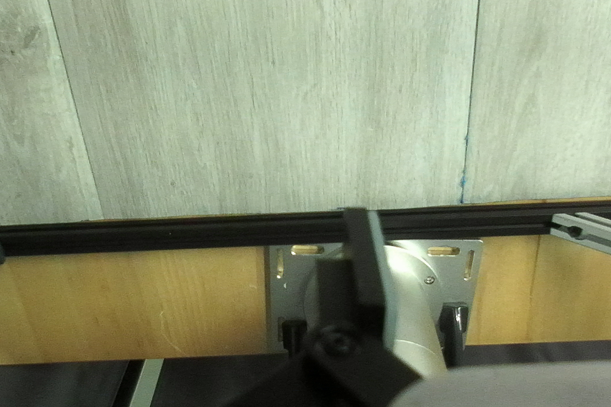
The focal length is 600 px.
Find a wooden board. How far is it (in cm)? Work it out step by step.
Pixel: (267, 52)
Opposite edges: (70, 77), (470, 77)
Size in the image = 470 - 70 = 400 px
Physical size: about 30.4 cm
Depth = focal length * physical size / size in the image = 600 * 30.4 / 400 = 45.6 cm
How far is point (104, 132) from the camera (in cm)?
47.8
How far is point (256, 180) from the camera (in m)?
0.497
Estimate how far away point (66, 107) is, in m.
0.467
